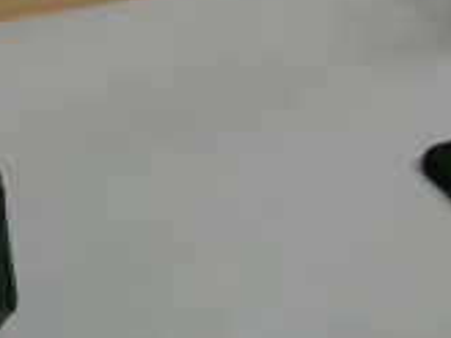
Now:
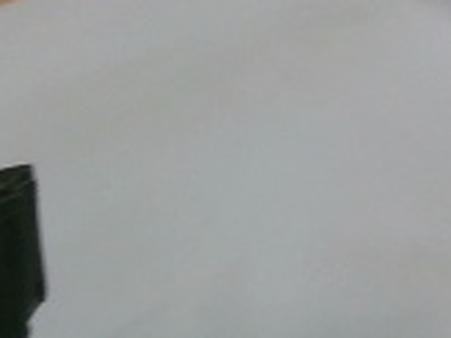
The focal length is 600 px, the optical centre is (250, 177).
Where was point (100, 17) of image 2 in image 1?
[175, 28]
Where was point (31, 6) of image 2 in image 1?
[112, 12]
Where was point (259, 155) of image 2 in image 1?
[321, 160]
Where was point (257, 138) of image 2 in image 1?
[319, 145]
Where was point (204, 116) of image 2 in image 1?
[270, 121]
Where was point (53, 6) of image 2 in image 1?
[133, 14]
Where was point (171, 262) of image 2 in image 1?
[236, 242]
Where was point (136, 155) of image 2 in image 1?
[205, 147]
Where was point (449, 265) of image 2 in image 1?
out of view
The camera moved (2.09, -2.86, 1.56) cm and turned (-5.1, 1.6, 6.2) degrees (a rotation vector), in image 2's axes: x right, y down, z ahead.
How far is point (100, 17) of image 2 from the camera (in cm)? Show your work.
Same point in image 1: (175, 28)
Lens distortion: small
Without the rotation = (175, 28) rotated by (5.1, -1.6, -6.2) degrees = (137, -21)
Disparity in y = -21 − 17 = -38 px
Pixels from centre = -21 − 177 = -198 px
Depth = (focal length × move down − pixels from centre × move ahead) ÷ disparity = (600 × (-2.86) − (-198) × 1.56) ÷ (-38) = (-1716 − (-308.88)) ÷ (-38) = -1407.12 ÷ (-38) = 37.0 cm
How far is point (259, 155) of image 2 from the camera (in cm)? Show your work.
Same point in image 1: (321, 160)
Lens distortion: small
Without the rotation = (321, 160) rotated by (5.1, -1.6, -6.2) degrees = (299, 100)
Disparity in y = 100 − 155 = -55 px
Pixels from centre = 100 − 177 = -77 px
Depth = (focal length × move down − pixels from centre × move ahead) ÷ disparity = (600 × (-2.86) − (-77) × 1.56) ÷ (-55) = (-1716 − (-120.12)) ÷ (-55) = -1595.88 ÷ (-55) = 29.0 cm
